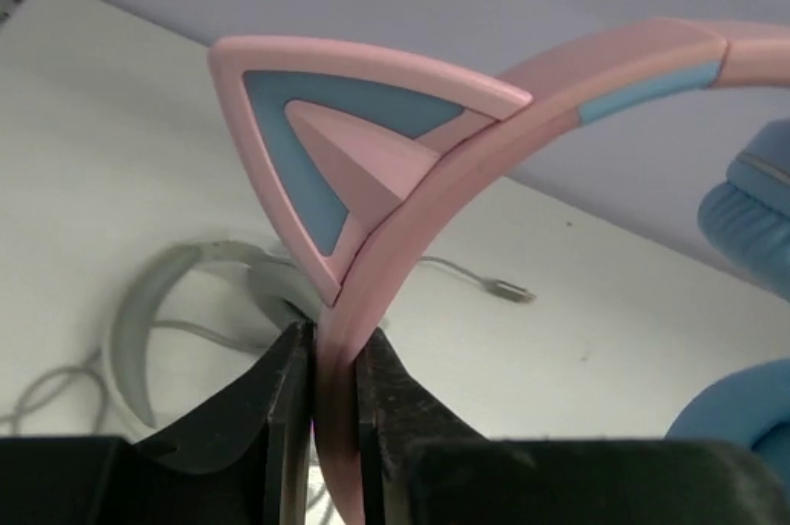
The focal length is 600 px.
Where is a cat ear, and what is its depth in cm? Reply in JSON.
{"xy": [339, 124], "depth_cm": 10.2}
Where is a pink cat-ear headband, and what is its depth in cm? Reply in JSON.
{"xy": [365, 144], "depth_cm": 10.2}
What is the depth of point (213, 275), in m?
0.516
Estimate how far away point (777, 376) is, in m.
0.167
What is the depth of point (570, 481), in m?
0.032
